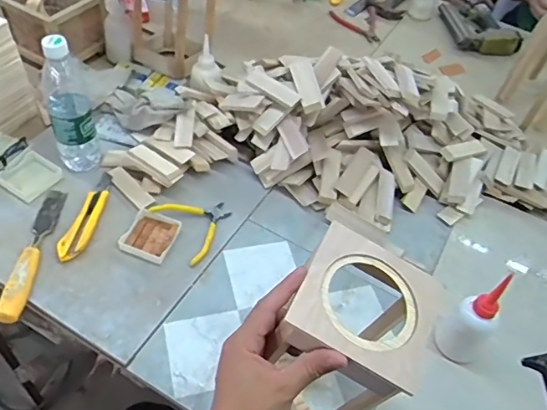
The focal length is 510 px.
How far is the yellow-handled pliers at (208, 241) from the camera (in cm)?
80.0
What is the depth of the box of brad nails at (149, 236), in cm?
77.5
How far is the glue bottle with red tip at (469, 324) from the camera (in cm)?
66.1
